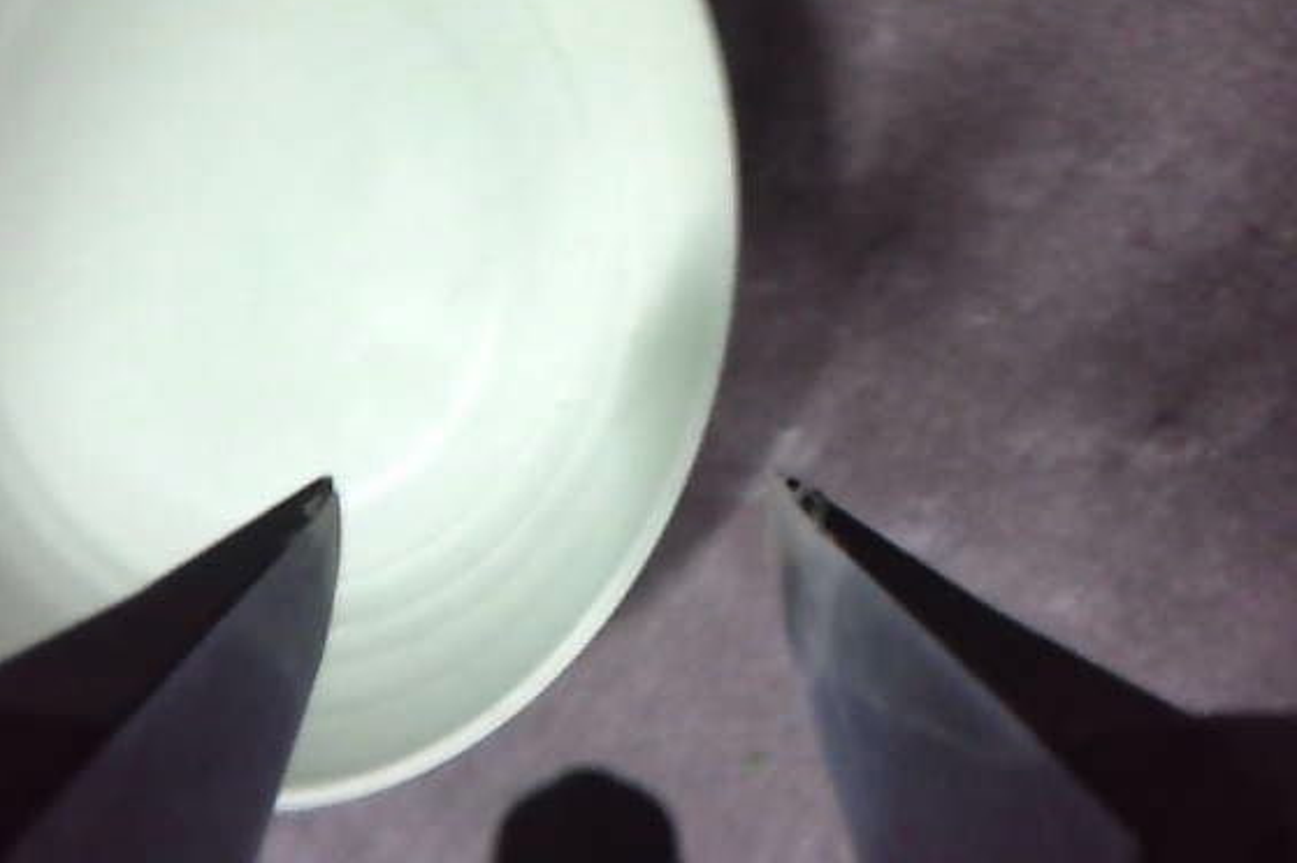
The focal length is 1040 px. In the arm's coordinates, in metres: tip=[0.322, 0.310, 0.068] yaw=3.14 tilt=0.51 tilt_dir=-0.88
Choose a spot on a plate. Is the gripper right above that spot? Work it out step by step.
Plate: pixel (256, 214)
Spot straight below the gripper: (635, 472)
Offset right in the picture ≈ -0.082 m
Offset up in the picture ≈ 0.044 m
Picture right, in the arm's axes = (cos(yaw), sin(yaw)) = (cos(3.14), sin(3.14)) = (-1.000, 0.002)
Picture up, in the arm's axes = (-sin(yaw), cos(yaw)) = (-0.002, -1.000)
Move = offset right × picture right + offset up × picture up = -0.082 × (-1.000, 0.002) + 0.044 × (-0.002, -1.000) = (0.082, -0.044) m
Target = tip + move = (0.322, 0.310) + (0.082, -0.044) = (0.404, 0.266) m
Length of the move = √(0.082² + (-0.044)²) = 0.093 m
Lined up (within 0.02 m)? 0.093 ≥ 0.02, so no
